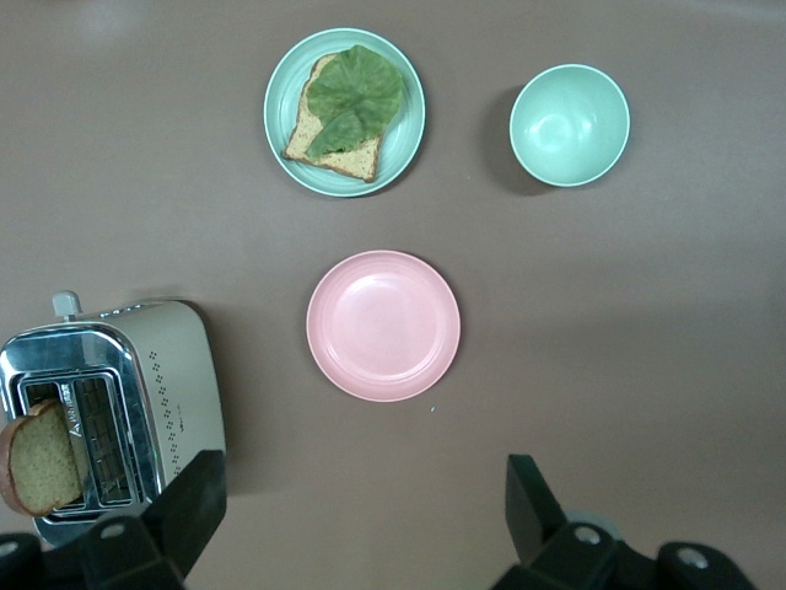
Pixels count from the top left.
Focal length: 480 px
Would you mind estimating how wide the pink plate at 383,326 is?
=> 20.3 centimetres
